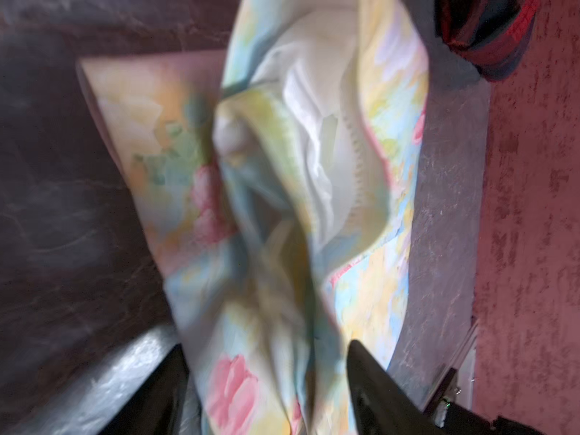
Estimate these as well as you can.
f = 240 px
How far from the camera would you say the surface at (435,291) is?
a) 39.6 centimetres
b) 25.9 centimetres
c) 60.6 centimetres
a

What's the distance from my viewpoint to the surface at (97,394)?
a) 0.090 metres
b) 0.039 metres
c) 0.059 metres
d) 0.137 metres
a

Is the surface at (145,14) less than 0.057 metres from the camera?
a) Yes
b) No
b

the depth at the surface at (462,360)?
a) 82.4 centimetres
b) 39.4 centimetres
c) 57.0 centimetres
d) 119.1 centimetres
c

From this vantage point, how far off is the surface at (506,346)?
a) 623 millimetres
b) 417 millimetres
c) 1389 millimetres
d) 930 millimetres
a

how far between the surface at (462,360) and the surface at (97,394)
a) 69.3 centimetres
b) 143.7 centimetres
a

